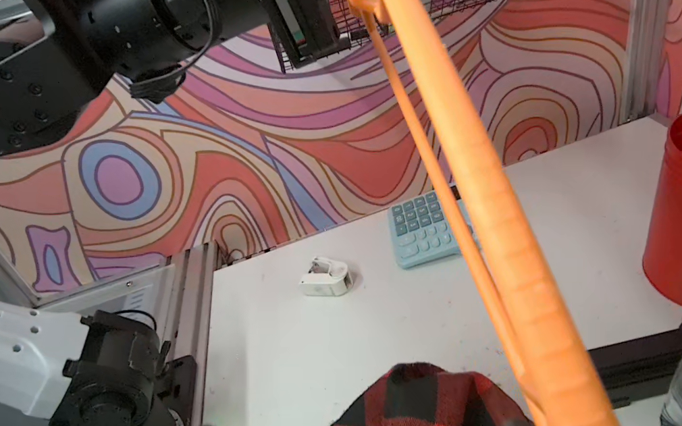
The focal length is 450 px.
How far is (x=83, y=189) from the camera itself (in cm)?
65.5

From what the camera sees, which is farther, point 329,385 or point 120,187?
point 120,187

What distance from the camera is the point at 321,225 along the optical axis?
0.757 meters

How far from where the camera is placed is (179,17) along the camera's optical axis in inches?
9.59

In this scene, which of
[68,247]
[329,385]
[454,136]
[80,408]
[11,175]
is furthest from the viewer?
[68,247]

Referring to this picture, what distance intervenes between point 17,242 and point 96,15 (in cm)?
56.3

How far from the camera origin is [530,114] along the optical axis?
2.346ft

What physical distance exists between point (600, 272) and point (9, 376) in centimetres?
55.6

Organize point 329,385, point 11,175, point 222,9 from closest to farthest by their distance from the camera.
point 222,9, point 329,385, point 11,175

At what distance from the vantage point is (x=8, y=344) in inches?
14.16

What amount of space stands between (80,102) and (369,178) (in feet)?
1.682

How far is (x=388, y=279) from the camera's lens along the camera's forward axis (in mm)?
572

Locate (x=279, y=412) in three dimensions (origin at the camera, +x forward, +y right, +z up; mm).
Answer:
(479, -61, -188)

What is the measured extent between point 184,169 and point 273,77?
18.1cm

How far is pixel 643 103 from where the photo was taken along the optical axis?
71.6 centimetres

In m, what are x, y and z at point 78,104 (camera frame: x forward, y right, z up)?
(0.249, -0.139, 0.055)

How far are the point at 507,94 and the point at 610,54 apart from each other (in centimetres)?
17.7

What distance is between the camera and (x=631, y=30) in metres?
0.666

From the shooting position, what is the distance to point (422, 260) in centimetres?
56.7

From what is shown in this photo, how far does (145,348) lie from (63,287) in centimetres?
38.7

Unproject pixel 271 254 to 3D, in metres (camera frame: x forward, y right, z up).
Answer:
(0.671, -0.100, -0.054)

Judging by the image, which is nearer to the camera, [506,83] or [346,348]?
[346,348]

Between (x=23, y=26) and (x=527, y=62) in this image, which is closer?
(x=23, y=26)
